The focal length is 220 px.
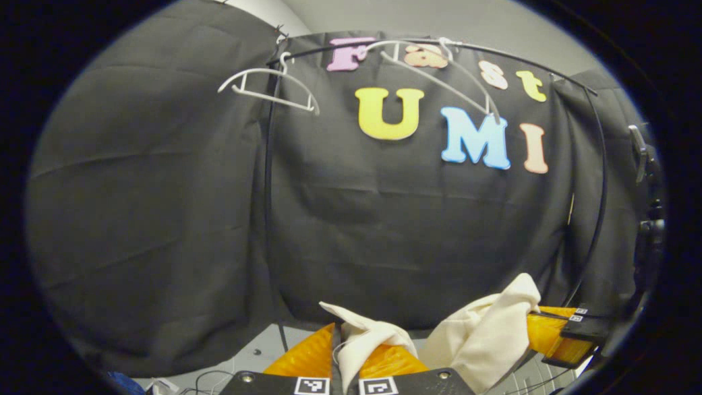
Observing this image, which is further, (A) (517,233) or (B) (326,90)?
(B) (326,90)

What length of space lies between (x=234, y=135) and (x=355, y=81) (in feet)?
2.224

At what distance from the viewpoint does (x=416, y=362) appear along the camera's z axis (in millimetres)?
79

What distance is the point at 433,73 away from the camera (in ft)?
2.861

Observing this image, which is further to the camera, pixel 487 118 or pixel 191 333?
pixel 487 118

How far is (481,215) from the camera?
31.27 inches

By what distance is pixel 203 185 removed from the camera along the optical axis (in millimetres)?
727

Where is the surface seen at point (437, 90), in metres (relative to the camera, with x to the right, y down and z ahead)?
(0.425, -0.607, 0.878)

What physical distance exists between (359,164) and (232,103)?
0.709 m

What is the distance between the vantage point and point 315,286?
924 mm

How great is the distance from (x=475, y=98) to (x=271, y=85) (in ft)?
3.598

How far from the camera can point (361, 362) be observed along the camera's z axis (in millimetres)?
80

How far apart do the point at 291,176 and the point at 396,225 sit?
0.536 metres

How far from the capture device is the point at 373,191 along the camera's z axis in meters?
0.913

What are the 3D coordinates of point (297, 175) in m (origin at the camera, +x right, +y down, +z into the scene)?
(-0.249, -0.119, 0.973)

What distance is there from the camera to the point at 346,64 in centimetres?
101.4
